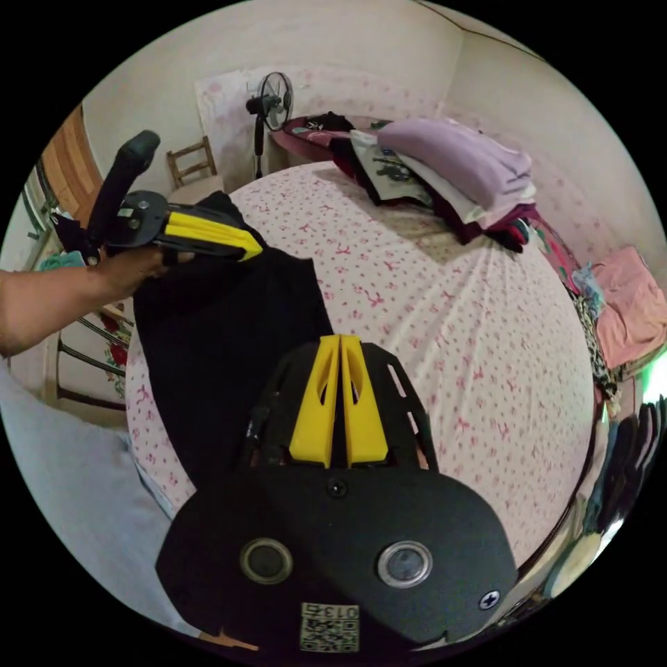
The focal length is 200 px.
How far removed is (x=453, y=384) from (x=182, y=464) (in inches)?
14.54

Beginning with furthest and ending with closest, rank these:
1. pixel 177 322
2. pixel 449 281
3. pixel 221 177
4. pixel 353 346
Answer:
pixel 221 177 → pixel 449 281 → pixel 177 322 → pixel 353 346

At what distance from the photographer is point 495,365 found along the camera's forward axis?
0.262m

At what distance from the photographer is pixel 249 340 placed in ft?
0.731

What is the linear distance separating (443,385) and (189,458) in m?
0.339

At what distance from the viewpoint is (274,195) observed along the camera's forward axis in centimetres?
38.3

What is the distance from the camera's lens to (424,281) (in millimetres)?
309

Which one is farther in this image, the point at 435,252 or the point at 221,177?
the point at 221,177

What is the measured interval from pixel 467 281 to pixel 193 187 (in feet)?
5.391

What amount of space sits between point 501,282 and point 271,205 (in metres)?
0.556

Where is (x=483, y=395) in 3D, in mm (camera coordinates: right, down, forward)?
(228, 87, 240)

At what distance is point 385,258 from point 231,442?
14.05 inches

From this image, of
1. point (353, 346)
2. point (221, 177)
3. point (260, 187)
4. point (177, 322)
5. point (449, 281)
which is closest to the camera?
point (353, 346)

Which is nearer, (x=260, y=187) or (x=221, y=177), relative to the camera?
(x=260, y=187)

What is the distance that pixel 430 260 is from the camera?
33.3 cm

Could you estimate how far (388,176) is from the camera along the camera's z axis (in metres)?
0.328

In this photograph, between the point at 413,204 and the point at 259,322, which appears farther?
the point at 413,204

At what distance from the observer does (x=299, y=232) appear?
0.330 m

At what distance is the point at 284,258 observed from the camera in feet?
0.839

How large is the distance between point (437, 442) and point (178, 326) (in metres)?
0.375

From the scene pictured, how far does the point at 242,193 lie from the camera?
38.6cm

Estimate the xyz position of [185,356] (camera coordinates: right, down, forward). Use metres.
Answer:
(-0.188, 0.022, 0.205)

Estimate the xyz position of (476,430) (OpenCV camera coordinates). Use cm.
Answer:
(20.5, 13.2, 22.0)
